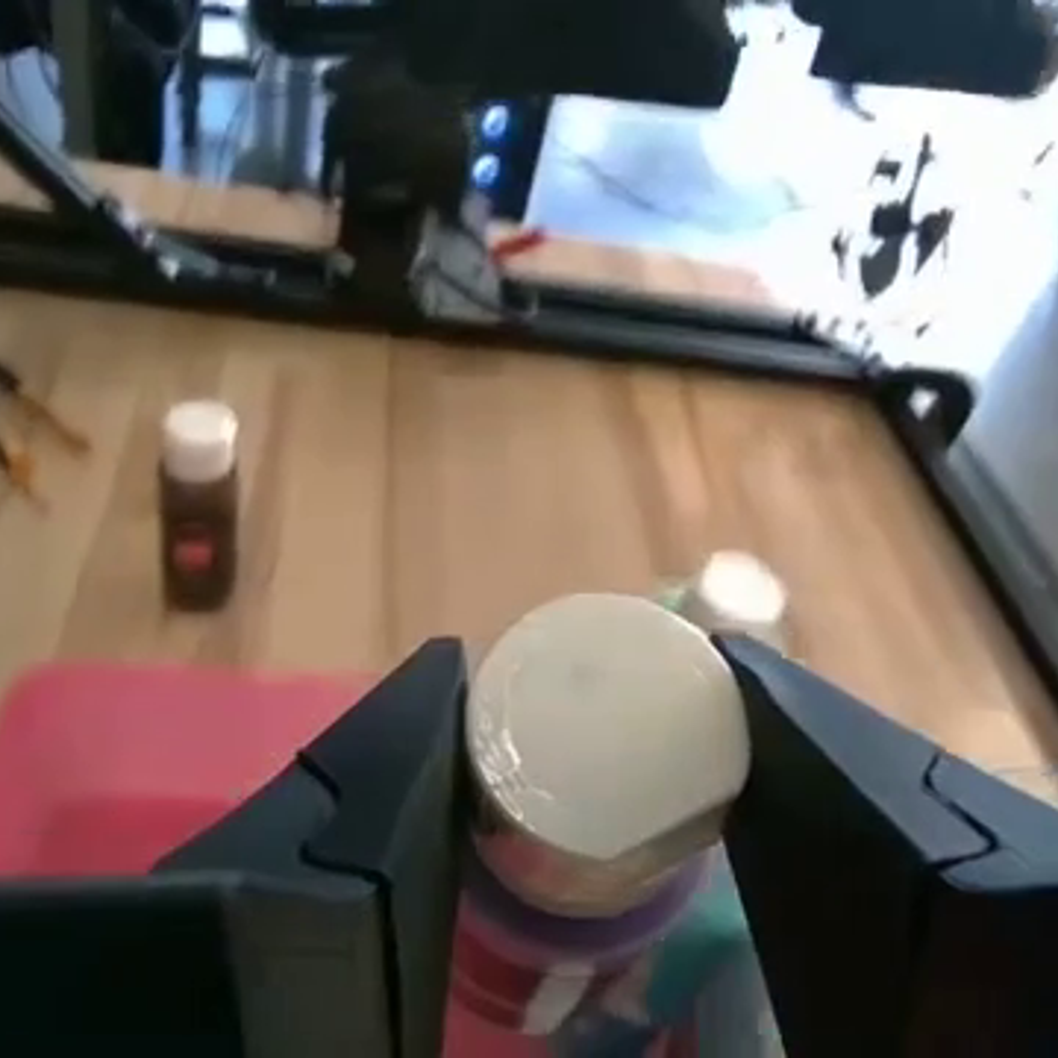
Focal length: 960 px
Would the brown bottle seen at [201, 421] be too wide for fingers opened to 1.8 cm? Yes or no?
Yes.
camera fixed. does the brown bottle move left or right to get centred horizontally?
right
